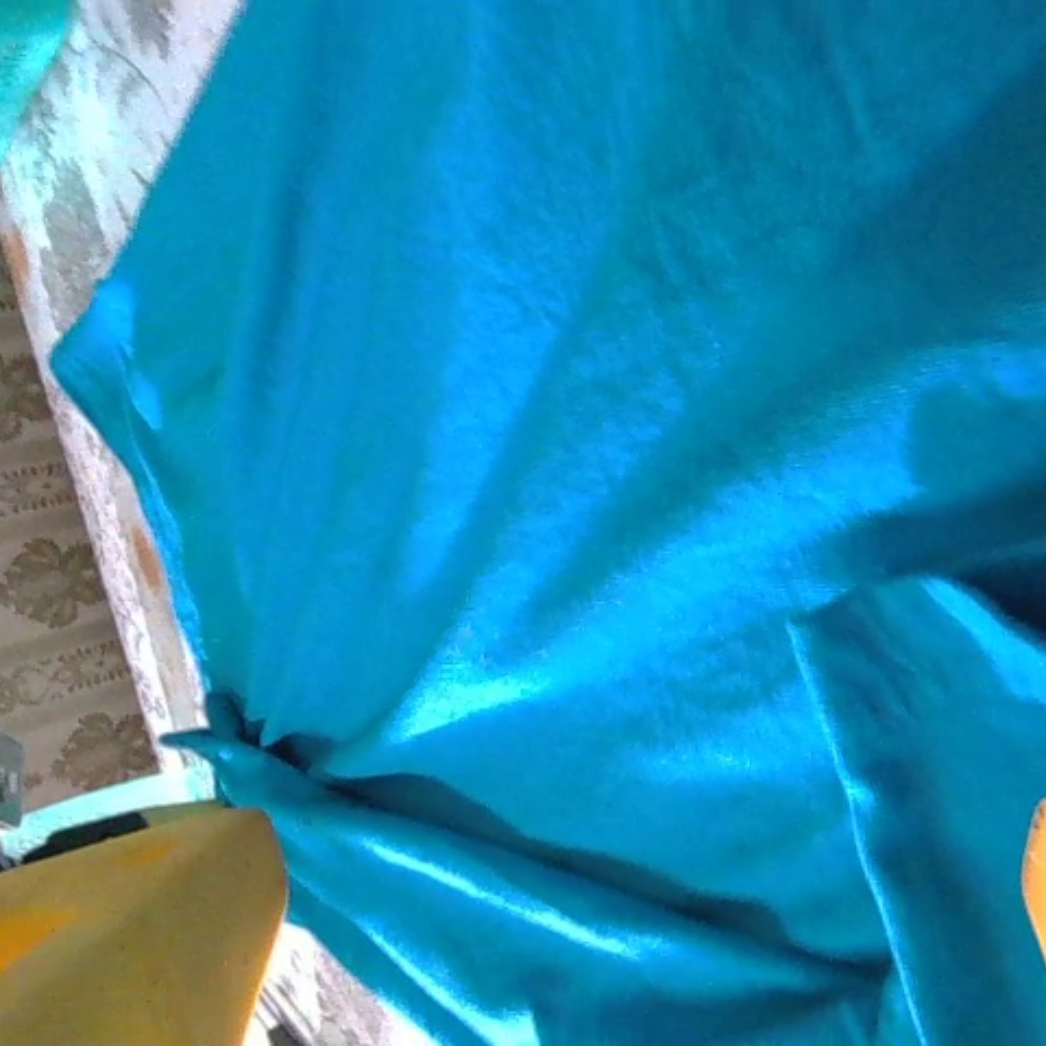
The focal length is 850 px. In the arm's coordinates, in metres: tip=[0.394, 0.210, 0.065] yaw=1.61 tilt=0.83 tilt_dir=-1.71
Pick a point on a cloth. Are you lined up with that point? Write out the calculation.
Cloth: at (722, 452)
Going straight down, the gripper lands at: (887, 694)
Gap right in the image ≈ -0.033 m
Gap up in the image ≈ 0.031 m
Image right, in the arm's axes = (cos(yaw), sin(yaw)) = (cos(1.61), sin(1.61)) = (-0.039, 0.999)
Image up, in the arm's axes = (-sin(yaw), cos(yaw)) = (-0.999, -0.039)
Move = gap right × image right + gap up × image up = -0.033 × (-0.039, 0.999) + 0.031 × (-0.999, -0.039) = (-0.030, -0.034) m
Goal = tip + move = (0.394, 0.210) + (-0.030, -0.034) = (0.364, 0.176) m
Distance to move = √((-0.030)² + (-0.034)²) = 0.045 m
Lined up (within 0.02 m)? 0.045 ≥ 0.02, so no
